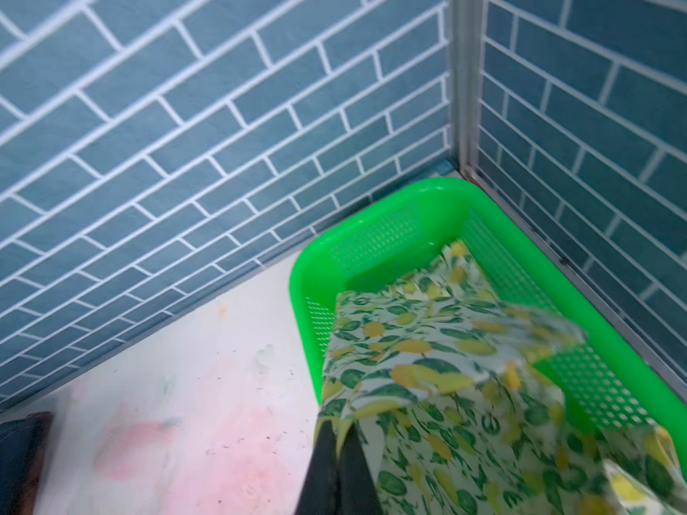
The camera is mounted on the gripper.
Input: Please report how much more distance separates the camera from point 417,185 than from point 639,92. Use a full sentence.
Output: Along the optical axis, point 417,185 is offset behind point 639,92 by 139 mm.
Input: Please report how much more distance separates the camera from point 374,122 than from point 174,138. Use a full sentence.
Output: Along the optical axis, point 374,122 is offset behind point 174,138 by 86 mm.
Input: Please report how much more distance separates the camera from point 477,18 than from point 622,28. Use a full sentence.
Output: Along the optical axis, point 477,18 is offset behind point 622,28 by 125 mm.
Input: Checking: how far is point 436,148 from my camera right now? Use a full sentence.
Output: The z-distance from the camera to point 436,148 is 527 mm.
